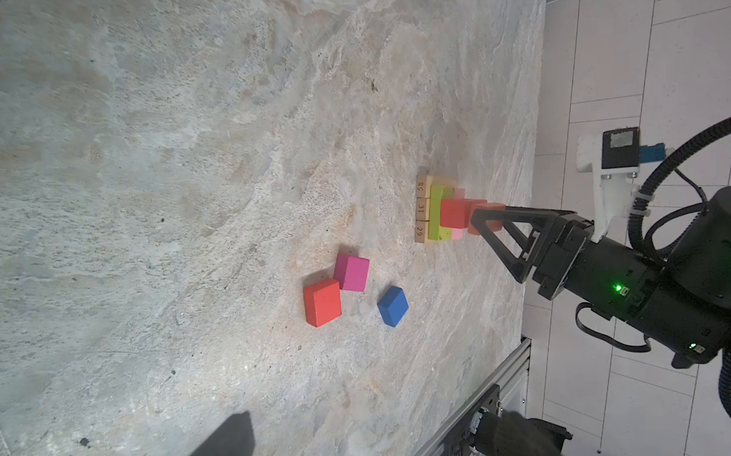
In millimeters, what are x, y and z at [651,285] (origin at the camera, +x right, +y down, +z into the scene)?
(234, 44, 262)

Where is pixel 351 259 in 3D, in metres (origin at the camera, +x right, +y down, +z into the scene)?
(-0.012, 0.028, 0.304)

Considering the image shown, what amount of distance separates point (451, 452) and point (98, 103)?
57.8cm

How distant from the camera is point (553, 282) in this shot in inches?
11.45

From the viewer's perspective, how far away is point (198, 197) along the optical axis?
0.716 feet

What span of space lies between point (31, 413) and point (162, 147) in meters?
0.143

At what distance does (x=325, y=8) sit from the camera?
279 mm

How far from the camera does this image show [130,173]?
0.191m

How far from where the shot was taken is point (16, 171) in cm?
15.9

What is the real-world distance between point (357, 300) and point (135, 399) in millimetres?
189

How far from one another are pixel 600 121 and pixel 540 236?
1.787ft

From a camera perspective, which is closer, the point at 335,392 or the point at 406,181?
the point at 335,392

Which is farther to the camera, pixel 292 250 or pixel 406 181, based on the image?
pixel 406 181

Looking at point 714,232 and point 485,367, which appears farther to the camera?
point 485,367

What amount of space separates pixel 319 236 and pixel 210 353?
0.383 feet

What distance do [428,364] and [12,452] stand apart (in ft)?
1.297

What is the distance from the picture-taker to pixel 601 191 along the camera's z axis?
287 mm

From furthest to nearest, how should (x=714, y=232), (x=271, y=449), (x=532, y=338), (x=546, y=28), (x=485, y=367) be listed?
(x=532, y=338)
(x=546, y=28)
(x=485, y=367)
(x=271, y=449)
(x=714, y=232)

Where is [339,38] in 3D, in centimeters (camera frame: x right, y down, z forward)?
(-2.2, -15.2, 29.2)

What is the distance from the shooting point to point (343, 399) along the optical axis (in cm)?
33.3

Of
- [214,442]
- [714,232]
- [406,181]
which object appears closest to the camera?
[214,442]

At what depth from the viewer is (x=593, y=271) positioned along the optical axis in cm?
28.6

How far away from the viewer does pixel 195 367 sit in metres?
0.225
